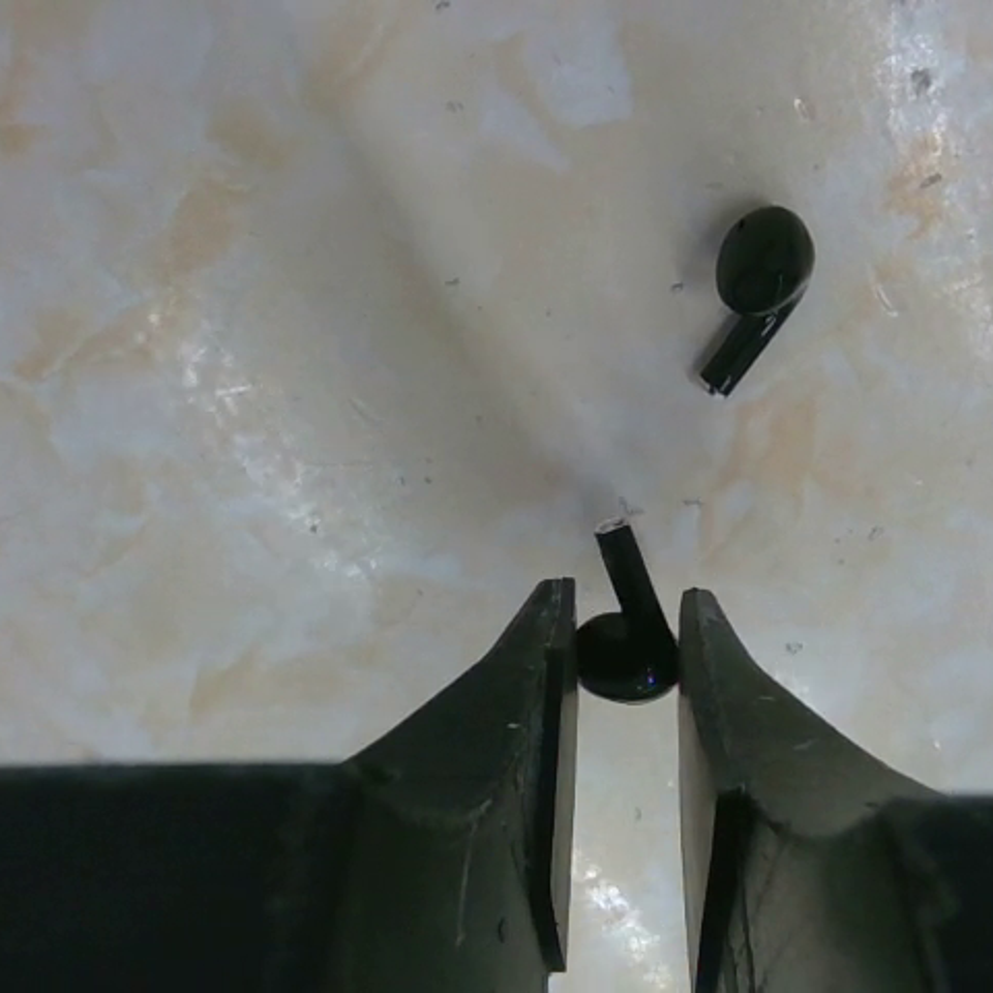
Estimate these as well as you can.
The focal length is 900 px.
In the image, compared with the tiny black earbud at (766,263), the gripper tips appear lower.
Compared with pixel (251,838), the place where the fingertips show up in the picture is higher.
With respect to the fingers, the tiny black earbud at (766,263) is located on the right.
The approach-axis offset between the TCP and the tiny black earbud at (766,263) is 31 mm.
